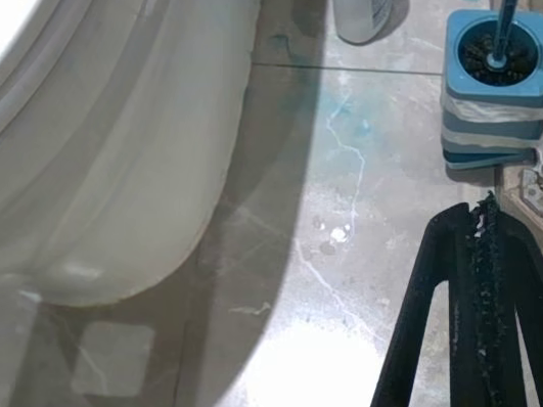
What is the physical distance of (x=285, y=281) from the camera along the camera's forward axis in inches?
29.35

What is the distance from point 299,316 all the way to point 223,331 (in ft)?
0.272

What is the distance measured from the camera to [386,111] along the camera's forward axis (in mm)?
813

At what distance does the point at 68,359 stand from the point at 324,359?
10.85 inches

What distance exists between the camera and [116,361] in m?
0.748

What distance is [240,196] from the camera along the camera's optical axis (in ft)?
2.622

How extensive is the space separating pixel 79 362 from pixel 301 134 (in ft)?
1.164

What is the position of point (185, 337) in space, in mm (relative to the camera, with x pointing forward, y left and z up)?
(743, 89, -145)

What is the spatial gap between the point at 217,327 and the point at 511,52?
0.419 m

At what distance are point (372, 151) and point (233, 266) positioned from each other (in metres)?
0.210

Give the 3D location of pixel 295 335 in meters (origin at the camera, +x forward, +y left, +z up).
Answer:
(0.718, -0.027, -0.142)

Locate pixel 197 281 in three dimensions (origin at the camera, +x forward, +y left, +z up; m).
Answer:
(0.766, 0.078, -0.087)

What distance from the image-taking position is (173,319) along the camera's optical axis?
2.472ft

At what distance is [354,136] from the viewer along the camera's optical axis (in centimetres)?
80.6

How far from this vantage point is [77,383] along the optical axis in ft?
2.445

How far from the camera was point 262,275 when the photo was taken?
0.754m

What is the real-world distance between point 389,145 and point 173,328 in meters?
0.323

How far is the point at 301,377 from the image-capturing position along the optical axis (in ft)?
2.287
